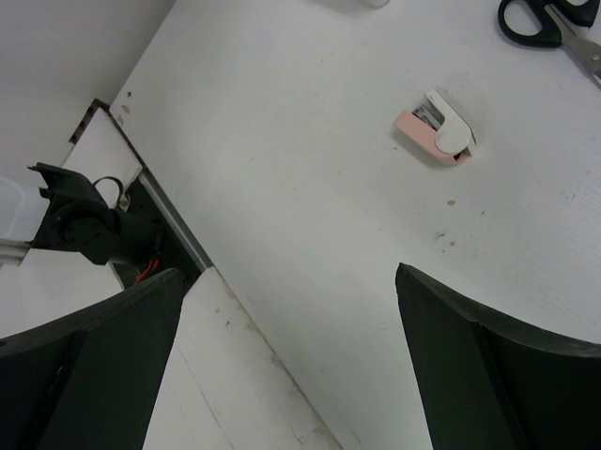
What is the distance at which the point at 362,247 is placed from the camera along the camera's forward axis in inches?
12.83

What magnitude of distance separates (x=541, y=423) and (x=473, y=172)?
256mm

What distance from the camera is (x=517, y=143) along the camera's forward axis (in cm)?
27.6

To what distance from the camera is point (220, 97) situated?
18.31 inches

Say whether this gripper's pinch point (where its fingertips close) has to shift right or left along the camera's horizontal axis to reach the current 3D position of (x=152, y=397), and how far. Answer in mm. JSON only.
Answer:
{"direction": "left", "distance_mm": 43}

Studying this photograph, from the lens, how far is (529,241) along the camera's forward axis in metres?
0.260

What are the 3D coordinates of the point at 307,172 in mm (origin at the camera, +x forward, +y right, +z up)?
(372, 5, 56)

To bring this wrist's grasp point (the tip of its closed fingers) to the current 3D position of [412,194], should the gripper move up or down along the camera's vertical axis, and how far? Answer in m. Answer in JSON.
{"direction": "up", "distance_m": 0.047}

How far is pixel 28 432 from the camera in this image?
6.7 cm

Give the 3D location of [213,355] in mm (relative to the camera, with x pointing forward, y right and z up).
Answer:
(388, -93, -135)

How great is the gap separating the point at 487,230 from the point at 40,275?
677 mm

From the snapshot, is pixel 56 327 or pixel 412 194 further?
pixel 412 194

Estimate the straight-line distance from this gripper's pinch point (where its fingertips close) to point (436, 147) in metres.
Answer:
0.190

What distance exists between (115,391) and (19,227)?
0.312 m

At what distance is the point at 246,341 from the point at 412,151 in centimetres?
24.0

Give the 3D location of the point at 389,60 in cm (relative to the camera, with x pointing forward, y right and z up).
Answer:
(34.7, 8.2, 15.8)

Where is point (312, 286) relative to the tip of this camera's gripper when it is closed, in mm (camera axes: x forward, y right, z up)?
(195, 15, -35)

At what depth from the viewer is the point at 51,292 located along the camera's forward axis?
0.588 m

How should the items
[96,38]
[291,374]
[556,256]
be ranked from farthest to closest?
1. [96,38]
2. [291,374]
3. [556,256]

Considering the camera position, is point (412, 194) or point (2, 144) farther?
point (2, 144)

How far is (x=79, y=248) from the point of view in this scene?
372 mm

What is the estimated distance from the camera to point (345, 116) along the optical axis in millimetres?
361

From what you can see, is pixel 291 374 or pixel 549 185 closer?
pixel 549 185

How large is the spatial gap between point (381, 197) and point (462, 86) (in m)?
0.112

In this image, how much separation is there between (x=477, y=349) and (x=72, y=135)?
29.14 inches

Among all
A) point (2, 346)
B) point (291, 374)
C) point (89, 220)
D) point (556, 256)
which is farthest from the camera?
point (89, 220)

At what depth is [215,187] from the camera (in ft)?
1.438
